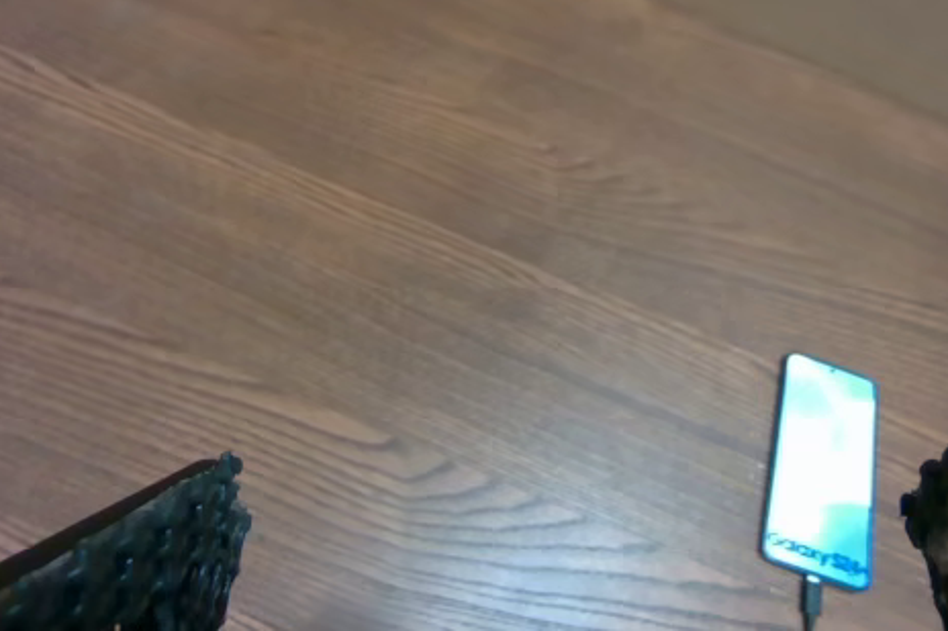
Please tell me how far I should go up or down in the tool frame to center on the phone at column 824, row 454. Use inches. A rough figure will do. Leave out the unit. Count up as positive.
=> -10
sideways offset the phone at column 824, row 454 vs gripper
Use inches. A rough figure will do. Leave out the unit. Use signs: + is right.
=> 8
